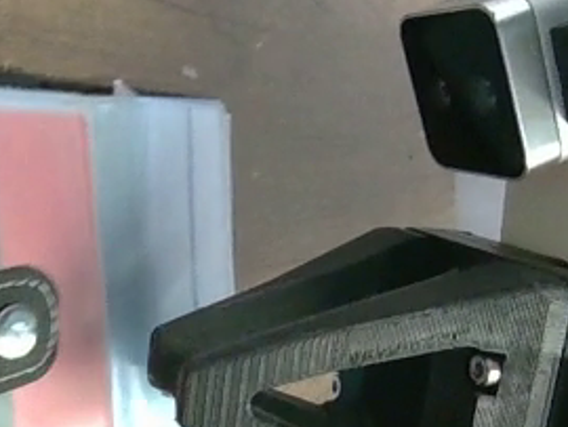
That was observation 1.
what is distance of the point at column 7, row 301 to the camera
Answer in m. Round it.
0.14 meters.
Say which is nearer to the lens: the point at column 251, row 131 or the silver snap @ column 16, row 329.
The silver snap @ column 16, row 329.
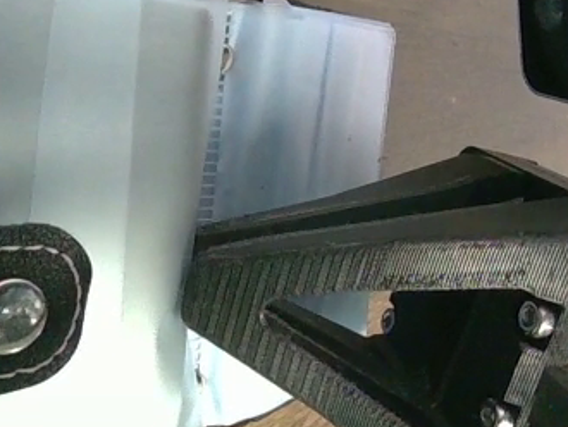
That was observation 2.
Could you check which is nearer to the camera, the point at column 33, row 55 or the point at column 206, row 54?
The point at column 33, row 55.
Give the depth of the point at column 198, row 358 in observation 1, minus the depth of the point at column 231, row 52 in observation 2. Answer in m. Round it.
0.04 meters.
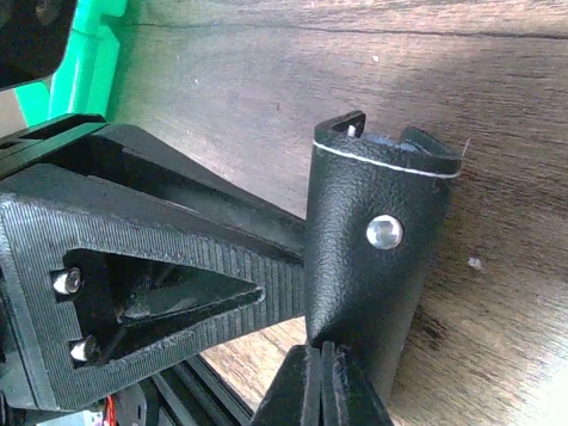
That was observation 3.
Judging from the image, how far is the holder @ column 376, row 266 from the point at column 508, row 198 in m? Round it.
0.06 meters.
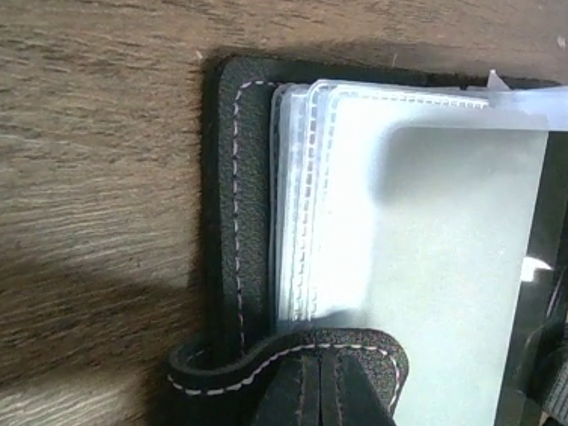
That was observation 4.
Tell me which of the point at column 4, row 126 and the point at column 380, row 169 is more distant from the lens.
The point at column 380, row 169.
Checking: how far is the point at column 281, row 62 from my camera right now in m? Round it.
0.09 meters.
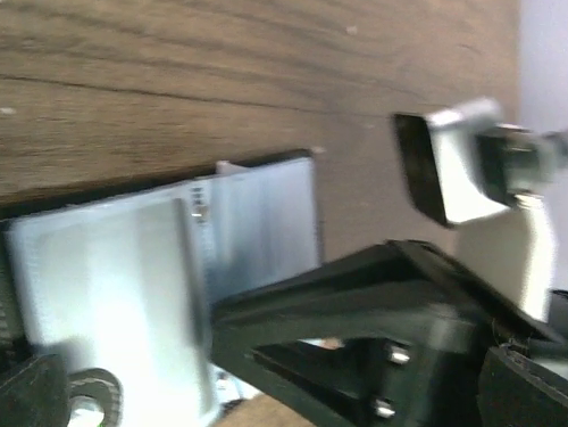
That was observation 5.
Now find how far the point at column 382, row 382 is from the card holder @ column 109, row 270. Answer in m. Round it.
0.10 meters.
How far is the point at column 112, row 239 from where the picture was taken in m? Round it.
0.14 meters.
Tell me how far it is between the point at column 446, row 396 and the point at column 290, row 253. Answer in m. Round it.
0.09 meters.
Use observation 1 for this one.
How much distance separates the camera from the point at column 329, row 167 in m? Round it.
0.40 meters.
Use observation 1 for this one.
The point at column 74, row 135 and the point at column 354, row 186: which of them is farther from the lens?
The point at column 354, row 186.
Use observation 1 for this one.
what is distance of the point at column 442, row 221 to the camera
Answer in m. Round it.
0.65 meters.
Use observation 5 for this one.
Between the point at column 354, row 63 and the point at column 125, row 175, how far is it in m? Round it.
0.17 meters.
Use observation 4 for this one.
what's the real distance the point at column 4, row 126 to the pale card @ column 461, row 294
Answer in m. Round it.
0.09 meters.
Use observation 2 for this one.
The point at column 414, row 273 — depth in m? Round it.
0.12 meters.
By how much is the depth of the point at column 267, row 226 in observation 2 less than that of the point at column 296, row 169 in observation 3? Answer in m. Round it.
0.06 meters.
